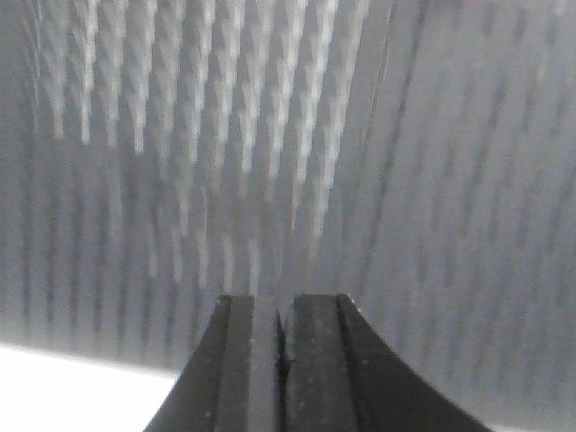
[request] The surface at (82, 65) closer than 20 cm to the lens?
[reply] No
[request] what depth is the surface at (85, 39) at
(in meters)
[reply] That's 0.28 m.
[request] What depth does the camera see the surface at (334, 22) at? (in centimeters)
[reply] Around 27 cm.
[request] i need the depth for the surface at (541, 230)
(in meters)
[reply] Looks like 0.31 m.
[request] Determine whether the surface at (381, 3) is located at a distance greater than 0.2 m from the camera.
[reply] Yes
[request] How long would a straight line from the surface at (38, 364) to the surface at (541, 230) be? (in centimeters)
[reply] Estimated: 34 cm.
